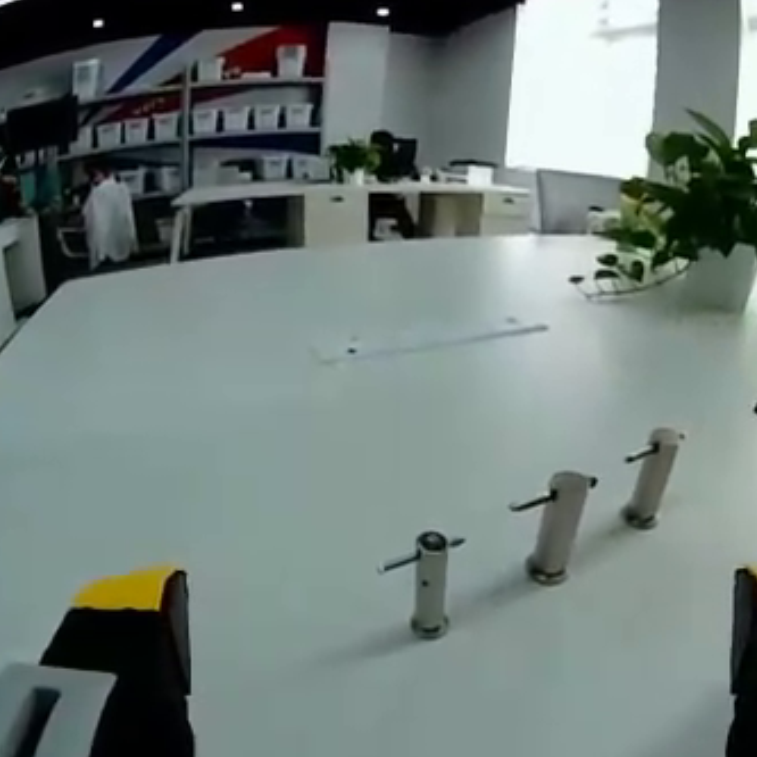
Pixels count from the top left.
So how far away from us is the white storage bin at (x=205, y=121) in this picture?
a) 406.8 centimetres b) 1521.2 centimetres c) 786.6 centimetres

a)

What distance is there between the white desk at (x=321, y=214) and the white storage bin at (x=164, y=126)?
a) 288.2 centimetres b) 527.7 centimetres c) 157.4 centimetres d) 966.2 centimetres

a)

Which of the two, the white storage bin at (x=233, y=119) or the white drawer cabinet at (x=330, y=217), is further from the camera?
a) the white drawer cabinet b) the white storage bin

b)

